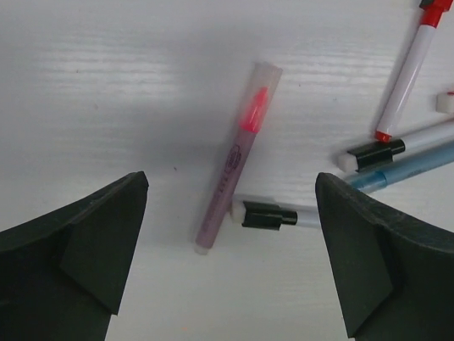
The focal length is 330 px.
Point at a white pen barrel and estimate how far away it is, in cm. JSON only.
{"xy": [406, 80], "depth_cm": 19.7}
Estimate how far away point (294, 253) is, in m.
0.22
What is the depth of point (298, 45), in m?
0.19
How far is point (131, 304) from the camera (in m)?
0.21
